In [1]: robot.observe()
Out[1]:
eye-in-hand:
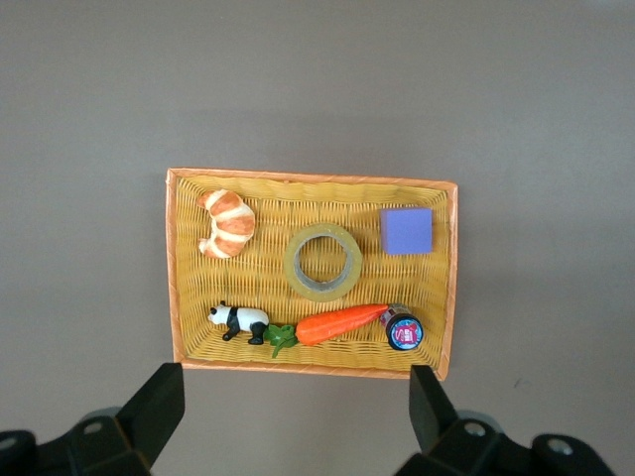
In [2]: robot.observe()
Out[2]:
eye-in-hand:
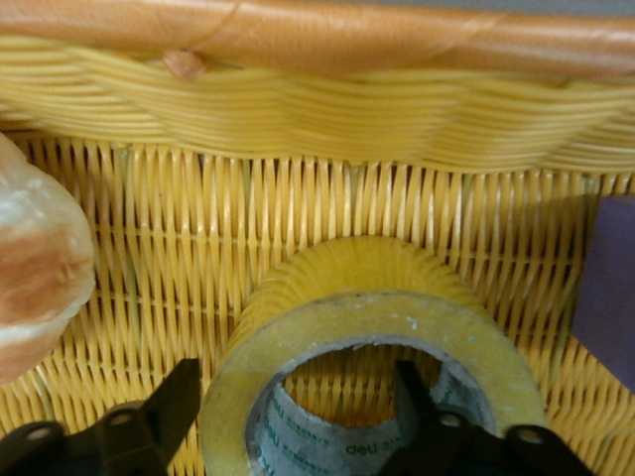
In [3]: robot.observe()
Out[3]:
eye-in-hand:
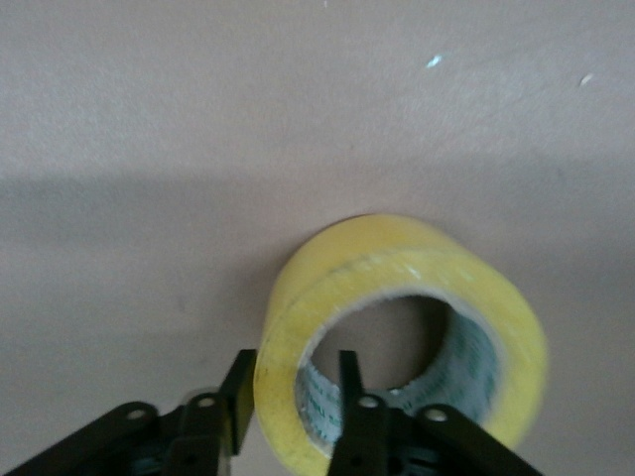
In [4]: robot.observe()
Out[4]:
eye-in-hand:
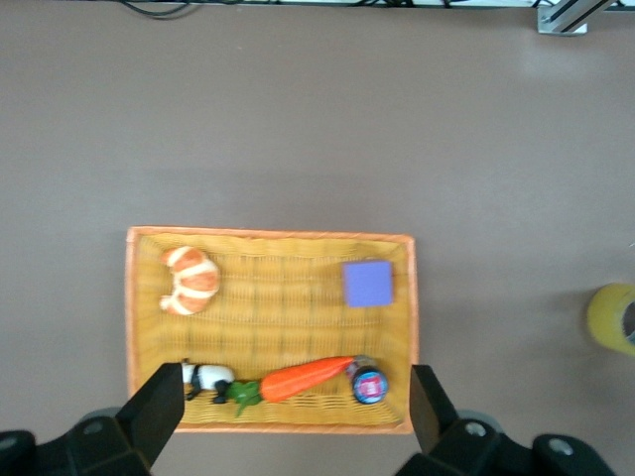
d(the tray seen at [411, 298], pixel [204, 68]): 462 millimeters
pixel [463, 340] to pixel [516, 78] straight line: 432 millimeters
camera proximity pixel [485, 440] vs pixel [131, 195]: pixel [485, 440]
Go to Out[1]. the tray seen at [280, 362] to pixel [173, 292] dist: 181 millimeters
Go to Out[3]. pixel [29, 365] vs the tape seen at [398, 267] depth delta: 54 millimeters
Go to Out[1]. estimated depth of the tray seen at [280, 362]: 551 millimeters
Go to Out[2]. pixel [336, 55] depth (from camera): 81 millimeters
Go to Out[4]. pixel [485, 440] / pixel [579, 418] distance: 693 millimeters
